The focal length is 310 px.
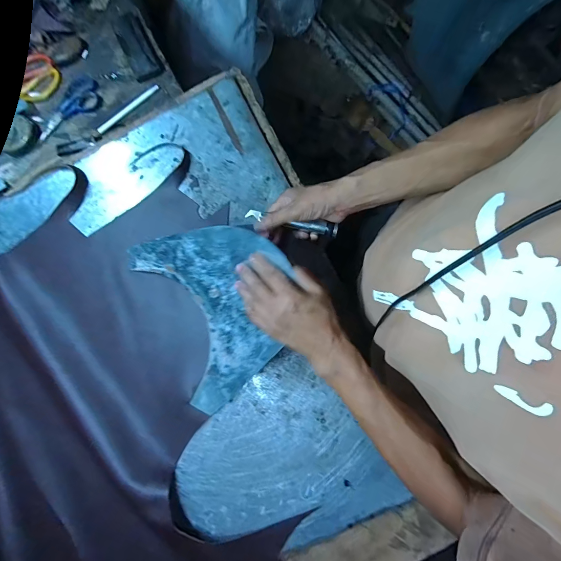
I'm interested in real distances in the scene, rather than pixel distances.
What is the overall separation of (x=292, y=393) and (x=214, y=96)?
0.533 meters

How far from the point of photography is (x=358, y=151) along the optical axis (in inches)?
58.60

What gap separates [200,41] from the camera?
1.060m

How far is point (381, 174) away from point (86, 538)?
0.707m

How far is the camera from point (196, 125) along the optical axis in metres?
0.558

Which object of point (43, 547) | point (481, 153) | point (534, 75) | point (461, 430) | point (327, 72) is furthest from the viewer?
point (327, 72)

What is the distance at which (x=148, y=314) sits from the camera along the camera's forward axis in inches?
20.79

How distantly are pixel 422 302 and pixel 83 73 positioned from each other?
0.750m

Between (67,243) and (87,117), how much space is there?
0.849 ft

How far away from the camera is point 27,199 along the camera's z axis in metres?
0.573

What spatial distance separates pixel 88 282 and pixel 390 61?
1612 millimetres

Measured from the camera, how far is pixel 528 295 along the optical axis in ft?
0.657

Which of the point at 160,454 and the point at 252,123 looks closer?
the point at 160,454

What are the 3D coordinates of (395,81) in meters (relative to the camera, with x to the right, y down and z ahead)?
(0.536, -0.923, 1.444)

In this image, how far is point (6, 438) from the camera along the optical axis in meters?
0.504

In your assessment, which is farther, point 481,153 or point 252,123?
point 252,123

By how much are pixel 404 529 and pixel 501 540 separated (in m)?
0.294

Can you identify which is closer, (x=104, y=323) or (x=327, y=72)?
(x=104, y=323)

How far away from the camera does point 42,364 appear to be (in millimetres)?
527

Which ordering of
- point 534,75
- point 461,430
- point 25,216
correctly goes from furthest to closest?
point 534,75, point 25,216, point 461,430

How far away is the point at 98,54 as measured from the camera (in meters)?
0.627

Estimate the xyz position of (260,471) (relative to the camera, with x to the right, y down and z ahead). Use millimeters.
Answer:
(-31, 303, 492)

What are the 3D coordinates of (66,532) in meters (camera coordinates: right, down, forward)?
(-0.344, 0.405, 0.500)
